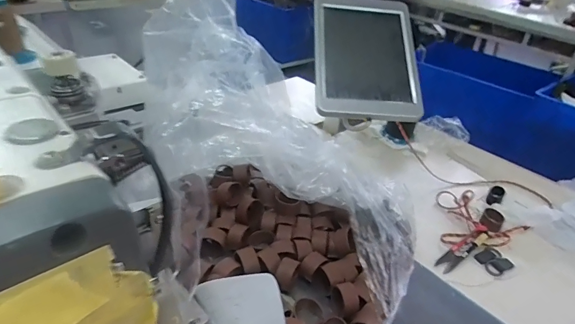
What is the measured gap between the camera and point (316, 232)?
472 millimetres

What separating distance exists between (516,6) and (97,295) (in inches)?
114.67

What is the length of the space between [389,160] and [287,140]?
31.0cm

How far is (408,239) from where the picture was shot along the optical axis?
468 millimetres

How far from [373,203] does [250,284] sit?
0.172 m

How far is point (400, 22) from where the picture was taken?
0.581m

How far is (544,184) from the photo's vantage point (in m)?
0.636

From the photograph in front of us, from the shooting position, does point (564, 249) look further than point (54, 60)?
Yes

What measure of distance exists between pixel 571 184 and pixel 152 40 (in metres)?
0.673

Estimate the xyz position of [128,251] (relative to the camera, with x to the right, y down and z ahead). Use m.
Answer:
(-0.067, 0.038, 0.167)

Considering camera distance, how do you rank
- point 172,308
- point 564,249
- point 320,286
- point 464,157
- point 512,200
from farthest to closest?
point 464,157 → point 512,200 → point 564,249 → point 320,286 → point 172,308

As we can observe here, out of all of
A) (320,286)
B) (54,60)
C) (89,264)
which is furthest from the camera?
(320,286)

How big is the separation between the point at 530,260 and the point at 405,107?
0.271 meters

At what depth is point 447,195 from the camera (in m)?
0.591

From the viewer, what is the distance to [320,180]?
1.487 ft

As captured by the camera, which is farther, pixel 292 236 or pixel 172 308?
pixel 292 236

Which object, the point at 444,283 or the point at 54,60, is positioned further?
the point at 444,283

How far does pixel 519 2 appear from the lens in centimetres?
234.5

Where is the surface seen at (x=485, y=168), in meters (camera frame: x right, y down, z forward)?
(0.369, 0.012, 0.695)

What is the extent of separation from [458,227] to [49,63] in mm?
526

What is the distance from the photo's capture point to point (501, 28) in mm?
2418

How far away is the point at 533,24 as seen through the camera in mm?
2133

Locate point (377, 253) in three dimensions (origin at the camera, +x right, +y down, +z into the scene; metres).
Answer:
(0.099, 0.099, 0.416)
